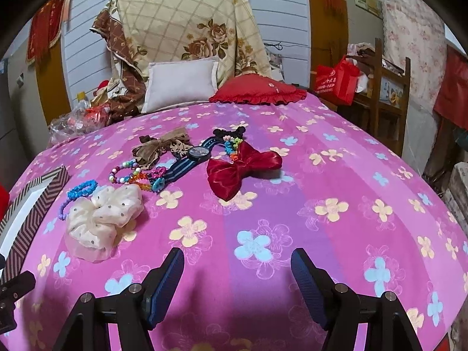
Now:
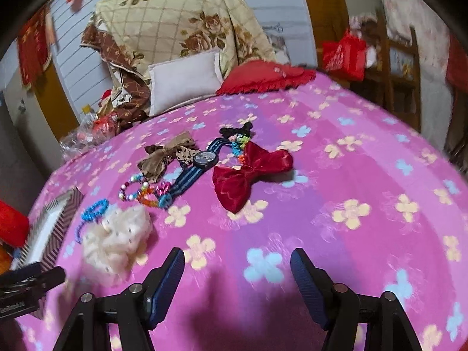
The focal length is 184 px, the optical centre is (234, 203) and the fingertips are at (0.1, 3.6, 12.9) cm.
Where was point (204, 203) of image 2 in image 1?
[196, 191]
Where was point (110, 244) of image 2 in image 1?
[101, 215]
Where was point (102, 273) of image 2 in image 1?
[86, 248]
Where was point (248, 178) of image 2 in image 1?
[240, 172]
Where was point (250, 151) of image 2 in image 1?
[243, 149]
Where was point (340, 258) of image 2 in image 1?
[322, 243]
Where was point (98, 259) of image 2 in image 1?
[85, 230]
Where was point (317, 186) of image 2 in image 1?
[302, 186]
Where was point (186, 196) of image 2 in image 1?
[179, 183]
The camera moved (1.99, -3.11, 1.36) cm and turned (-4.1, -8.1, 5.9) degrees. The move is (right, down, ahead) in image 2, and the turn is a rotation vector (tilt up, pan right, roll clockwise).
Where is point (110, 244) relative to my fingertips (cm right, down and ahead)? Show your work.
Same point in image 1: (101, 215)
Lens distortion: too large to triangulate
Depth by eye ≈ 16.8 cm
Right of the camera ≈ -13.9 cm
Down from the camera ≈ 4.6 cm
Offset = (right, down, depth) - fingertips = (-13.9, 4.6, 16.8) - (0.1, 3.6, 12.9) = (-14.0, 1.0, 3.9) cm
Between the fingers? no
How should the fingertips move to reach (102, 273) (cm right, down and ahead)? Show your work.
Same point in image 1: (86, 248)
Lens distortion: too large to triangulate
Depth by eye ≈ 17.3 cm
Right of the camera ≈ -16.4 cm
Down from the camera ≈ 8.7 cm
Offset = (right, down, depth) - fingertips = (-16.4, 8.7, 17.3) - (0.1, 3.6, 12.9) = (-16.5, 5.1, 4.4) cm
Between the fingers? no
